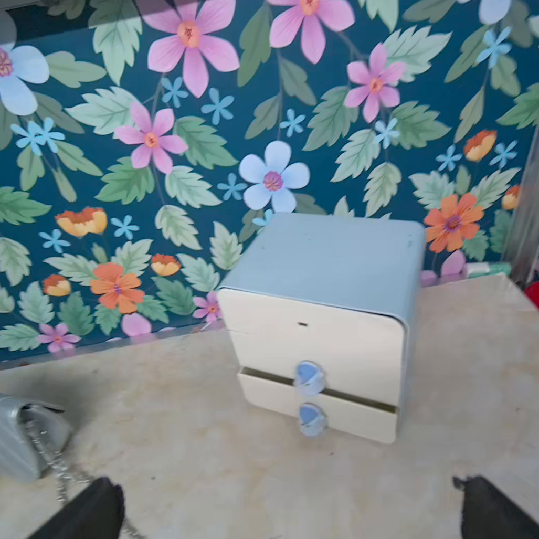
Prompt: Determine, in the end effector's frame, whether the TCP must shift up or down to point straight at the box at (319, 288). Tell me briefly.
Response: You'd move down.

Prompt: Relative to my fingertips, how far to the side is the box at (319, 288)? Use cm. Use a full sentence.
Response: Measured left/right from the fingertips, the box at (319, 288) sits 3.3 centimetres to the right.

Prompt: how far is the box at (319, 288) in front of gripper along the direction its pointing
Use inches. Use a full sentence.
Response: To be level with the box at (319, 288), the gripper must still advance 7.9 inches.

